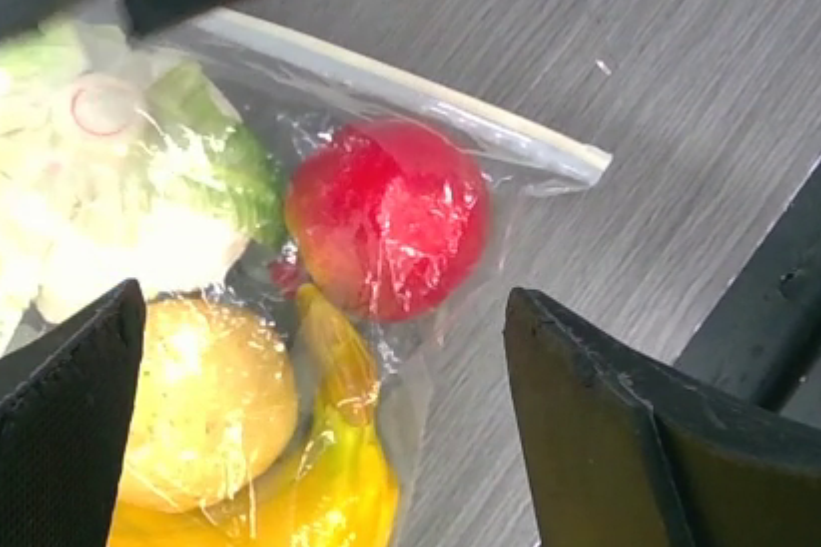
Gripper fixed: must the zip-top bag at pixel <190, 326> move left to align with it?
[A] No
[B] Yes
A

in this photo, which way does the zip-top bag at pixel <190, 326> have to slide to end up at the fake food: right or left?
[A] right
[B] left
A

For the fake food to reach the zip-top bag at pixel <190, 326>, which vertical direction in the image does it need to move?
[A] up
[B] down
B

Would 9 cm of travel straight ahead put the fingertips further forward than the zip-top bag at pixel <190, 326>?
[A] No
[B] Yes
B

